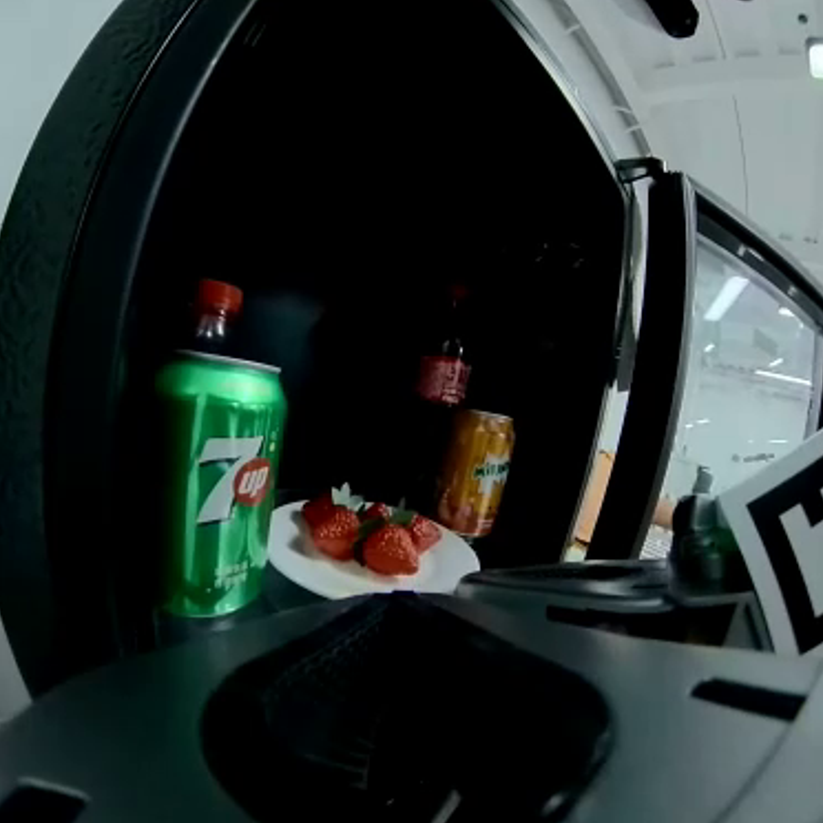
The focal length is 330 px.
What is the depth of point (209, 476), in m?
0.113
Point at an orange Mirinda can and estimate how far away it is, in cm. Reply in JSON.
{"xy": [481, 448], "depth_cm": 27.6}
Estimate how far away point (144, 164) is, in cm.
5.7
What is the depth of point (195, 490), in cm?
11.1
